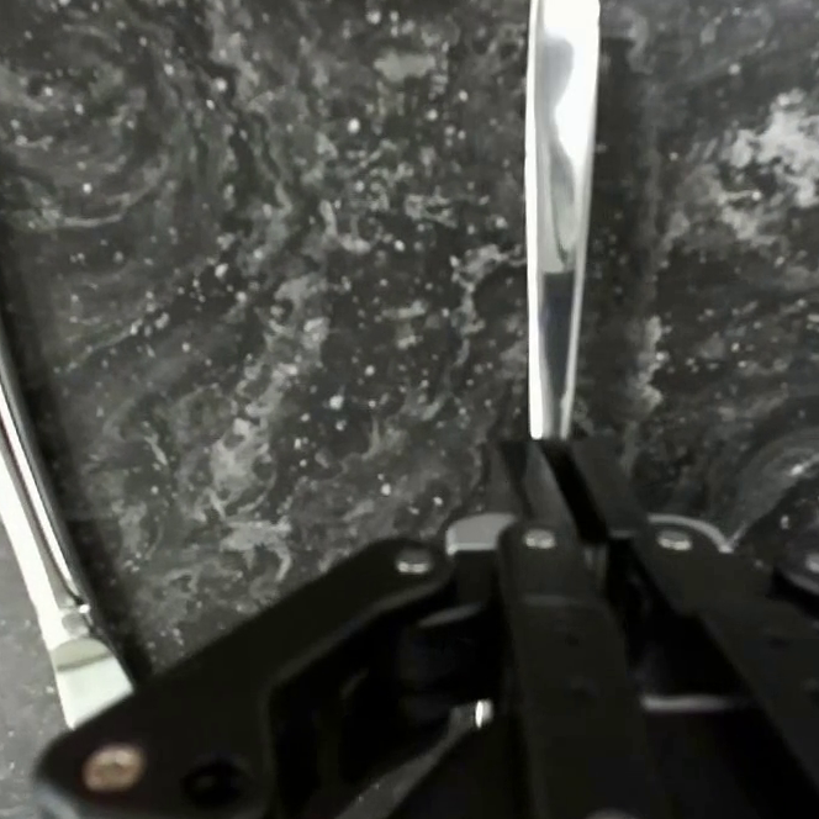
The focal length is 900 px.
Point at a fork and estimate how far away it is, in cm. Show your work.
Position in the image: (560, 190)
Opposite edges: (526, 201), (590, 204)
Span in pixels = √((590 − 526)² + (204 − 201)²) = 64 px
Real span ≈ 1.2 cm
Depth = focal length × real span ÷ span in pixels = 900 × 1.2 ÷ 64 = 16.9 cm
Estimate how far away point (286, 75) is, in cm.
17.1
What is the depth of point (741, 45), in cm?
16.3
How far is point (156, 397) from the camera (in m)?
0.182
